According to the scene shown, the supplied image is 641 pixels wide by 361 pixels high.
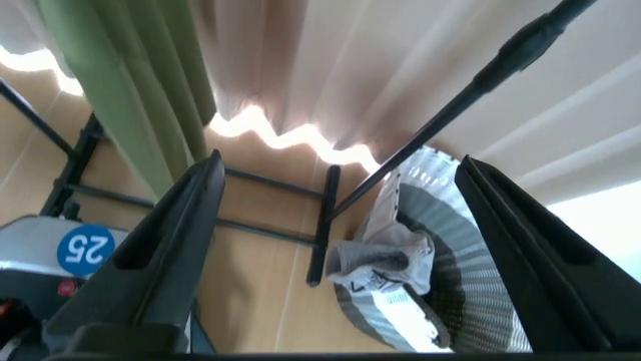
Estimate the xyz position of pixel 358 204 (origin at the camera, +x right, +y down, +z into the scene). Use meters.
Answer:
(0.126, 0.073, 1.075)

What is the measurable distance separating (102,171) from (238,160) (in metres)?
0.380

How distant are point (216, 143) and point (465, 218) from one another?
75.1 cm

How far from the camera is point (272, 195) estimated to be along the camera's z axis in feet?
3.365

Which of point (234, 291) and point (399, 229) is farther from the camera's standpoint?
point (234, 291)

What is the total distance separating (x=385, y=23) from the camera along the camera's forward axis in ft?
2.061

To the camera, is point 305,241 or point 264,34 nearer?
point 264,34

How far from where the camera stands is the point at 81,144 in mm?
913

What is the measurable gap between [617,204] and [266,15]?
1.078 metres

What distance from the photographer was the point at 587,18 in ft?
1.902

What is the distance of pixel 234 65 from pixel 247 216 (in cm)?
43.1

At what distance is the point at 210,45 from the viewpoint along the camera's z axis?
76.6 centimetres

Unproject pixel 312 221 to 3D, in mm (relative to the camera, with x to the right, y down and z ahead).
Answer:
(-21, 125, 1038)

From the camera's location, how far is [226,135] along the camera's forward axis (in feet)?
3.403

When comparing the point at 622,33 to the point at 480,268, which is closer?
the point at 622,33

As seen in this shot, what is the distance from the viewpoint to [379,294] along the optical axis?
65.5cm

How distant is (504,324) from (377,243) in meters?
0.432

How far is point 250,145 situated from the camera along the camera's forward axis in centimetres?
104.7

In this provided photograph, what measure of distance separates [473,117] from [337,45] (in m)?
0.460

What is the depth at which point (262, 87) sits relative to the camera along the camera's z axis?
0.931m

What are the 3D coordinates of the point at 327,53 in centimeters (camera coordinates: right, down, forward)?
(1.6, -28.5, 72.4)
